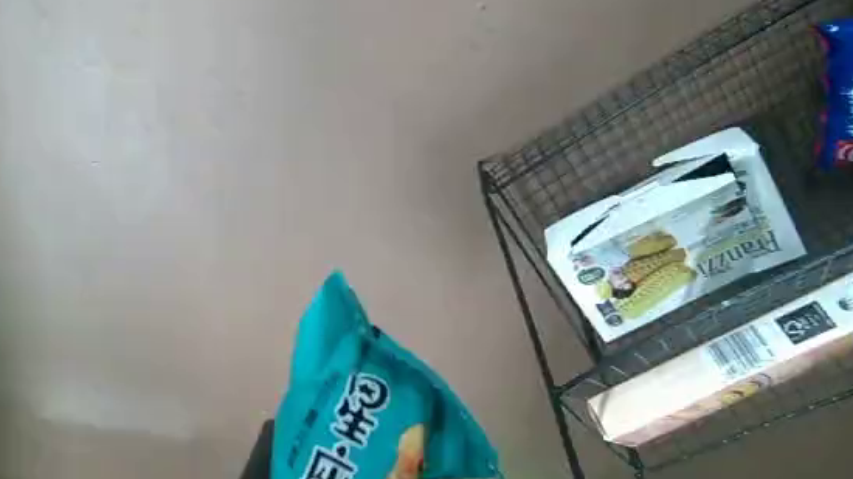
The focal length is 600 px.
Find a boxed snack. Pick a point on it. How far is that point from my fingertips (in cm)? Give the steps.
Where the fingertips would meet: at (342, 448), depth ≈ 15.6 cm
Boxed snack: at (706, 223), depth ≈ 41.0 cm
Forward = object depth - fingertip depth = 41.0 - 15.6 = 25.4 cm
Right of the fingertips ≈ 23.5 cm
Down from the fingertips ≈ -6.4 cm
Straight-line distance = sqrt(forward^2 + right^2 + down^2) = sqrt(25.4^2 + 23.5^2 + (-6.4)^2) = 35.2 cm
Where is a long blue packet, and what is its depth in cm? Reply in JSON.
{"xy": [365, 414], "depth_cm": 11.3}
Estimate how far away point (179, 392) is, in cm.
62.2
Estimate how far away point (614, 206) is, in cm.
43.5
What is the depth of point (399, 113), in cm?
46.7
